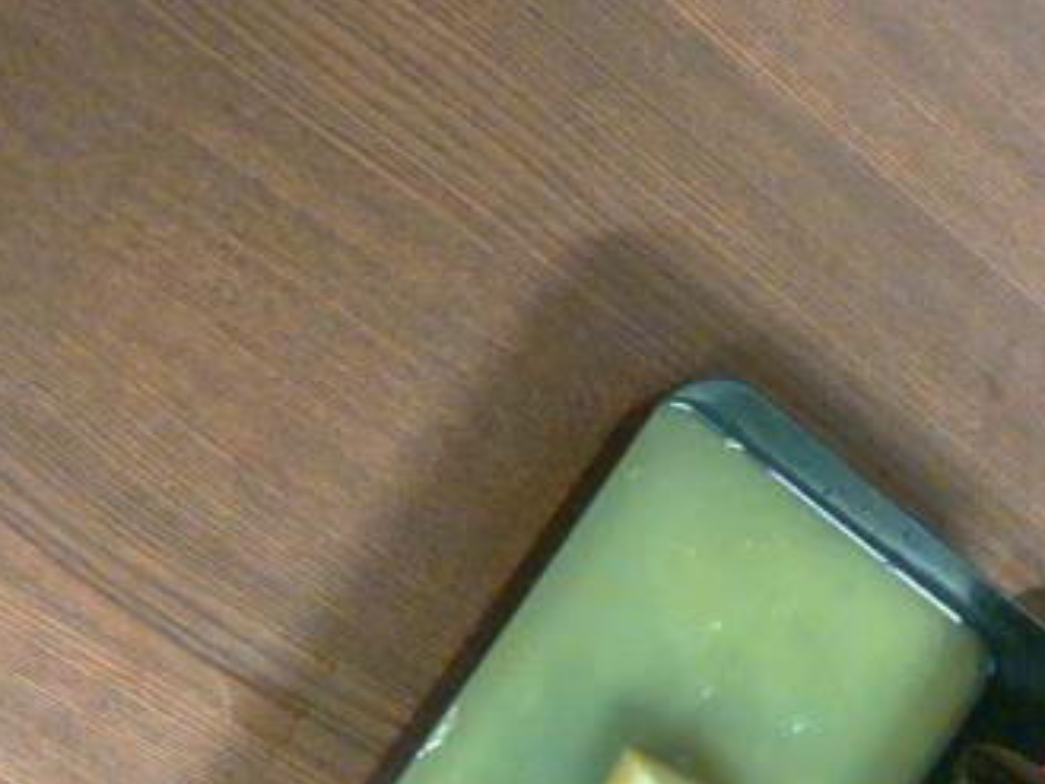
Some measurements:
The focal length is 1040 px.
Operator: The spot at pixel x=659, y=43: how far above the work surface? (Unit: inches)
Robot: It's 0 inches up.
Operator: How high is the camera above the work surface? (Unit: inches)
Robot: The camera is at 13 inches.
